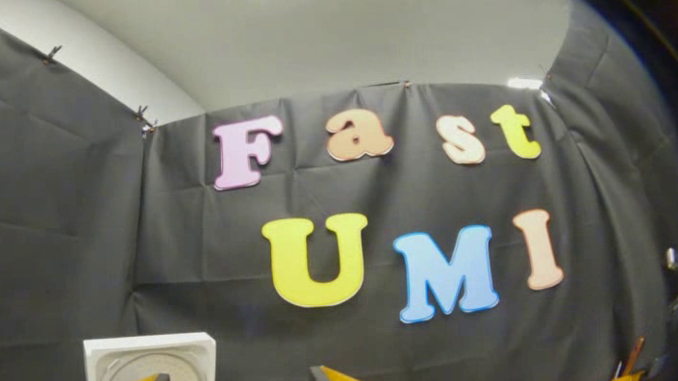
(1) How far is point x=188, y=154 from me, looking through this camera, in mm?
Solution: 1259 millimetres
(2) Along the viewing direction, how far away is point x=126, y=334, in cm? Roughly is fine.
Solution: 85 centimetres
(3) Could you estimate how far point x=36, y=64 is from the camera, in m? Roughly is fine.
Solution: 0.65 metres
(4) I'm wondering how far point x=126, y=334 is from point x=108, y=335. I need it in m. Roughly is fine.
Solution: 0.10 metres
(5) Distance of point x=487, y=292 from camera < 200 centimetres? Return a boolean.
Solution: true
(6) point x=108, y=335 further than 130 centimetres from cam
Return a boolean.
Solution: false
